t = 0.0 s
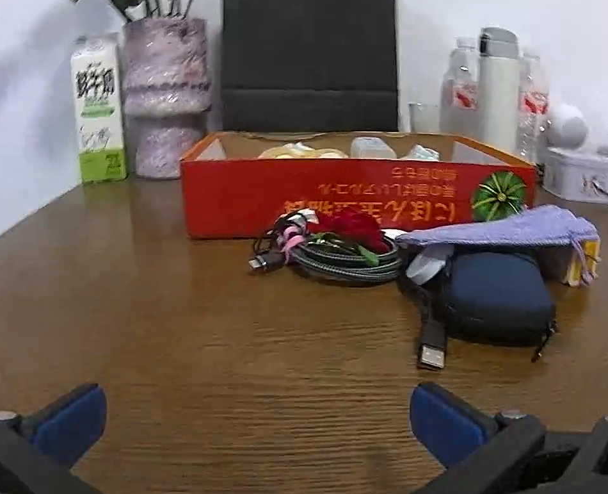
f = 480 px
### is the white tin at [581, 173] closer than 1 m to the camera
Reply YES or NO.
YES

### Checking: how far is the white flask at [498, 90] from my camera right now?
0.621 m

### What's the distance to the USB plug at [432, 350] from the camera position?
0.237 m

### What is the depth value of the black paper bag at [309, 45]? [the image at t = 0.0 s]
0.628 m

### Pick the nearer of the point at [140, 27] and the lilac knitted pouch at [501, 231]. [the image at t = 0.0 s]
The lilac knitted pouch at [501, 231]

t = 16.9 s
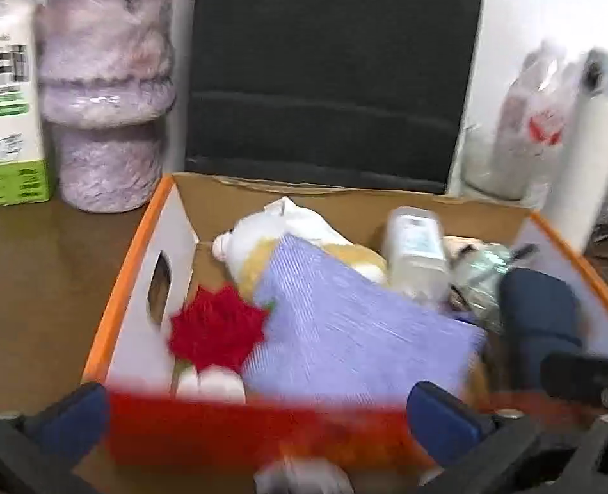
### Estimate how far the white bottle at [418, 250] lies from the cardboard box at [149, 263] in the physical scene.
0.175 m

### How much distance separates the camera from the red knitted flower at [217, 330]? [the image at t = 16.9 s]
0.273 m

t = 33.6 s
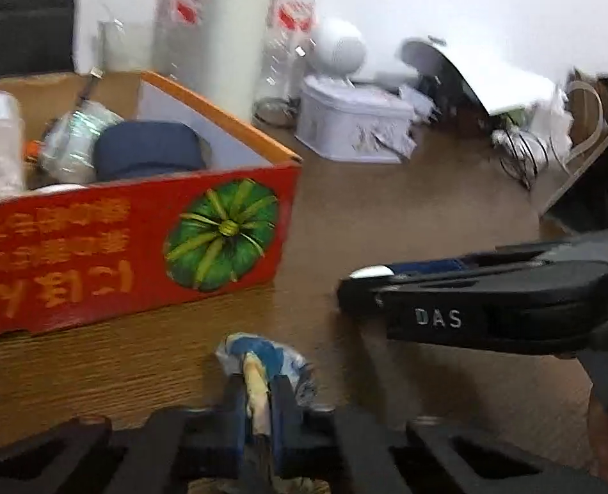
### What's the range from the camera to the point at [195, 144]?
0.294 m

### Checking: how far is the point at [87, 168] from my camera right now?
0.277 m

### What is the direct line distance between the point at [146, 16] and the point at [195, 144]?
0.308 m

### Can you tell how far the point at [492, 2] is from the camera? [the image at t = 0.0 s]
0.702 m

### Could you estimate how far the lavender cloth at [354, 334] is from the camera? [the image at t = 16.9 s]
0.271 m

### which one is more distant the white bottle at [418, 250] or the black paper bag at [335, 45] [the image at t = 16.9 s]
The black paper bag

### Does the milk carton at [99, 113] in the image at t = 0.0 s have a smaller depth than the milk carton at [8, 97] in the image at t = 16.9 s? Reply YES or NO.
NO

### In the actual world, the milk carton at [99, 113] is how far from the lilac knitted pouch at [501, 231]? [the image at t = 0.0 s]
0.581 m

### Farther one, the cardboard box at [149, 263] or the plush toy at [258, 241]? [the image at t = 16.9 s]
The plush toy

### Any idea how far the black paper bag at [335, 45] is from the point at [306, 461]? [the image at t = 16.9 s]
0.326 m

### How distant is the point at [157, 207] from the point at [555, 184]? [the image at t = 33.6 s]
0.552 m

